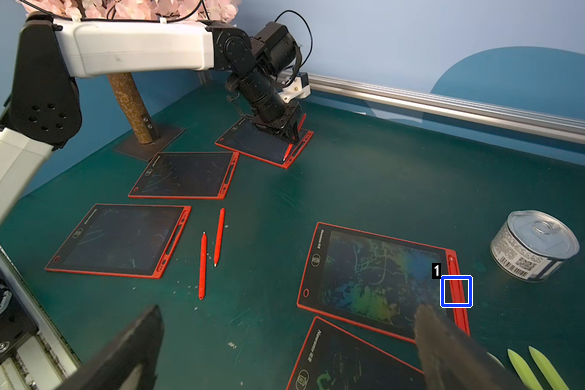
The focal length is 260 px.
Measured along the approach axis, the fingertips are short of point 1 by 205 mm.
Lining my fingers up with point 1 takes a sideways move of 253 mm right.
